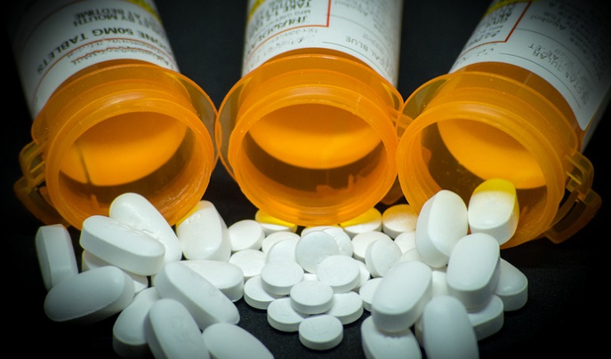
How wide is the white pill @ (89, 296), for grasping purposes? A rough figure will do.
About 1cm
